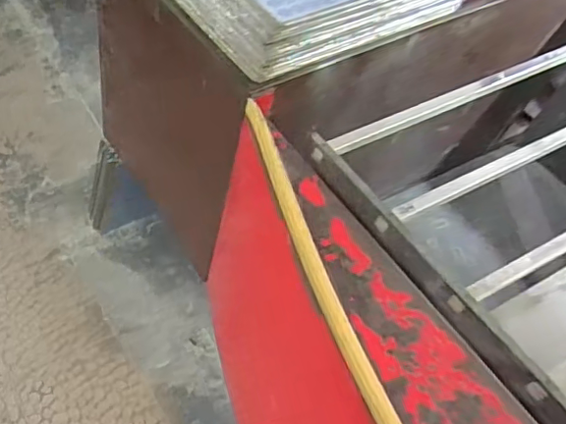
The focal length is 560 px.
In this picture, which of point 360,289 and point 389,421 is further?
point 360,289

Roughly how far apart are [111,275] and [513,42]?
1.090m

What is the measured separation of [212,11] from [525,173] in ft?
3.248

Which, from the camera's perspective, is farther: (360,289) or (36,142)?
(36,142)

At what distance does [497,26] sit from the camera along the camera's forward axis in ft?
3.351

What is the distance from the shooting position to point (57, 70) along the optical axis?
2101mm

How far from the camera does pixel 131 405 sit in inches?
52.87

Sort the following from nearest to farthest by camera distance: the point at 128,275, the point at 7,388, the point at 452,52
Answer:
the point at 452,52, the point at 7,388, the point at 128,275

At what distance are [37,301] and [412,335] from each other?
1.226m

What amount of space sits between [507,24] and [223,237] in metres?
0.575

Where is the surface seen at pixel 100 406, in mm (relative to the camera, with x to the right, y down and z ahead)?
(-460, 494, 1325)

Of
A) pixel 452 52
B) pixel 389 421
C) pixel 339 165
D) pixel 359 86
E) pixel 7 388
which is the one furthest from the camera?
pixel 7 388

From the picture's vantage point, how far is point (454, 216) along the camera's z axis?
1.305 m

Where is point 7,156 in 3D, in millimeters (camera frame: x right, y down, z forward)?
(-935, -191, 1772)

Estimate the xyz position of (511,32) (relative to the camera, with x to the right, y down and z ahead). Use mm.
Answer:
(365, -296, 1079)

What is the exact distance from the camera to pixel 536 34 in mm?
1174

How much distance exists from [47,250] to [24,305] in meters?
0.184

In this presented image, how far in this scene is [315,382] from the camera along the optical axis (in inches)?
32.15

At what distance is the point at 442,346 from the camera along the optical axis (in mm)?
545

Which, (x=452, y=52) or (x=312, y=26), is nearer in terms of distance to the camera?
(x=312, y=26)

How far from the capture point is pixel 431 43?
0.929 meters

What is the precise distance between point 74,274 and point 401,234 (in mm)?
1165

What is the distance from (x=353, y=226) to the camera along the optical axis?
2.011 feet
